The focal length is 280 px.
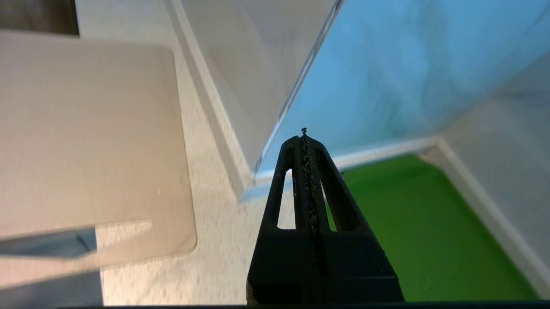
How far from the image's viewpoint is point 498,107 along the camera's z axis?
46.2cm

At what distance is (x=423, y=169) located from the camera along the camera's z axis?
535 mm

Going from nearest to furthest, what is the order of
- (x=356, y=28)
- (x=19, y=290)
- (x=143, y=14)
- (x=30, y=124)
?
(x=356, y=28) < (x=19, y=290) < (x=30, y=124) < (x=143, y=14)

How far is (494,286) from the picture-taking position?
43.7cm

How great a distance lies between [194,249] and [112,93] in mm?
263

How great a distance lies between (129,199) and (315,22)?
29.0 centimetres

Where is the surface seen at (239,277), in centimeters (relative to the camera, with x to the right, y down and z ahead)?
(-4.3, 14.6, 33.3)

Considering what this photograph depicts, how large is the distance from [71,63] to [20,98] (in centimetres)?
8.6

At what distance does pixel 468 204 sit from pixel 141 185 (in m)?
0.563

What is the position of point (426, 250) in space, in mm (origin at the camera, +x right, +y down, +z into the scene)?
(237, 148, 435)

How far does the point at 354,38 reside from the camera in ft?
0.714

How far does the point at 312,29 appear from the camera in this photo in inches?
8.26

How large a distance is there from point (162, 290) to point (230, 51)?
28.7 cm

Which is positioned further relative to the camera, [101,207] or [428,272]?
[428,272]

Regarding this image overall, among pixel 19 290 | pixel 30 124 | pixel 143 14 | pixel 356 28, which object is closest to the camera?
pixel 356 28

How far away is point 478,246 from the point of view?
47.0 cm

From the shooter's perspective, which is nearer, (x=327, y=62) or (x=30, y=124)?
(x=327, y=62)

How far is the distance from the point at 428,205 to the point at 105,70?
58.0 centimetres

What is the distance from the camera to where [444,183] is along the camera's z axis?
0.532 metres

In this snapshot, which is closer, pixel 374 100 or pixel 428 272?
pixel 374 100

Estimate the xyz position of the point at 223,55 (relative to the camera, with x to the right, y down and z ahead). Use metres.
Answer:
(-0.069, -0.133, 0.364)

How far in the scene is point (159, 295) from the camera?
0.296m

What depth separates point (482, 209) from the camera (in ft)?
1.659
